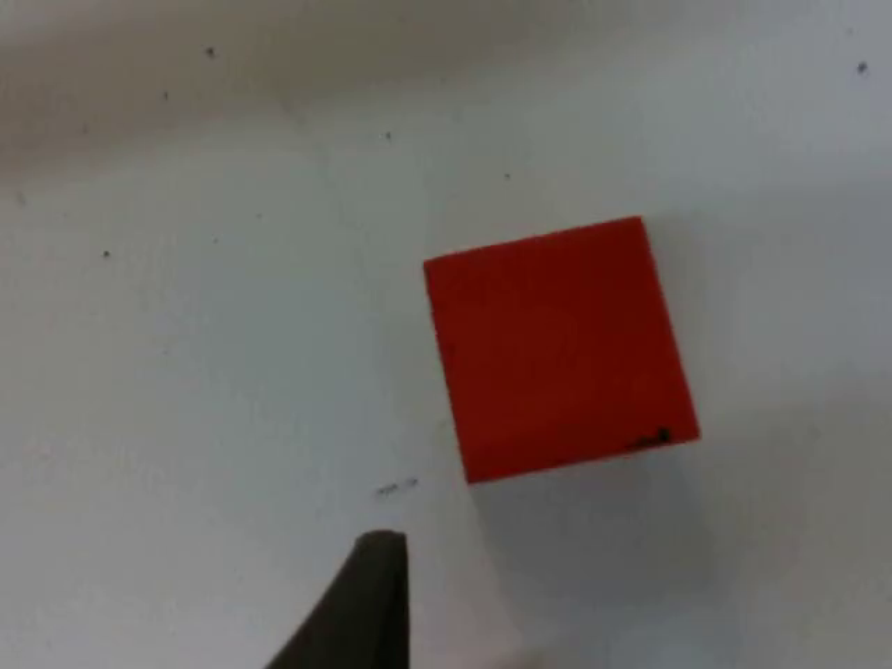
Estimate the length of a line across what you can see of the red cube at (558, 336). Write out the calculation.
Physical size ≈ 4.8 cm
Edge pixels: (538, 235), (583, 460)
Size in pixels = √((583 - 538)² + (460 - 235)²) = 229 px
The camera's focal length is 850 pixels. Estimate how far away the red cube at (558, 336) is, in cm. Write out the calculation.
Depth = focal length · physical size / size in pixels = 850 · 4.8 / 229 = 17.8 cm
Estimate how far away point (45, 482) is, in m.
0.223
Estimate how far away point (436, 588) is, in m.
0.218
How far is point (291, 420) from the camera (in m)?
0.225
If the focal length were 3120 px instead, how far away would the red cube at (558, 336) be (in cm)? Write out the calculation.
Depth = focal length · physical size / size in pixels = 3120 · 4.8 / 229 = 65.4 cm
